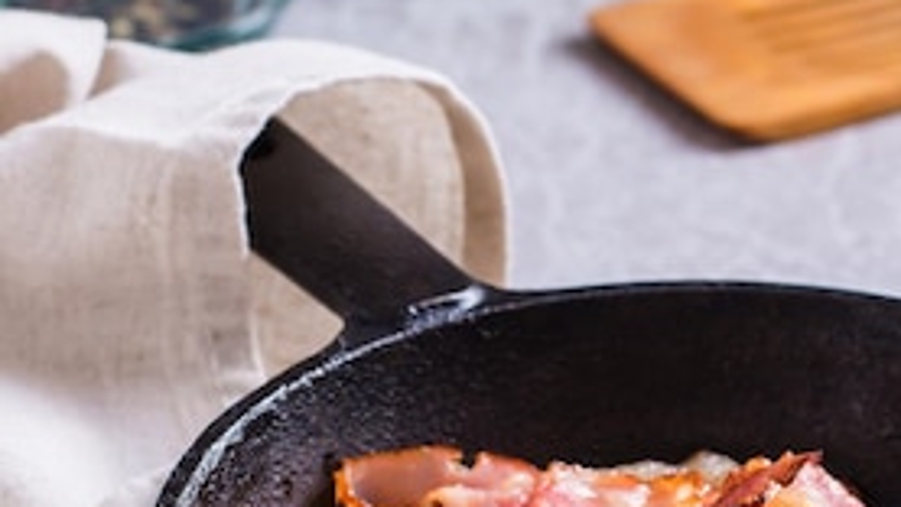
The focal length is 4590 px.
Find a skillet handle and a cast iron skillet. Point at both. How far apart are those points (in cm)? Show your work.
Skillet handle: at (339, 235), depth ≈ 72.2 cm
Cast iron skillet: at (619, 411), depth ≈ 72.5 cm
Offset across the image ≈ 5.2 cm
Depth offset = 72.5 − 72.2 = 0.3 cm
Distance = √(offset across the image² + depth offset²) = √(5.2² + 0.3²) = 5.2 cm
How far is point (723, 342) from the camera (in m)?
0.721
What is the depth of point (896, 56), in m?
0.926
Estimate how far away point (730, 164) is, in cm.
88.9
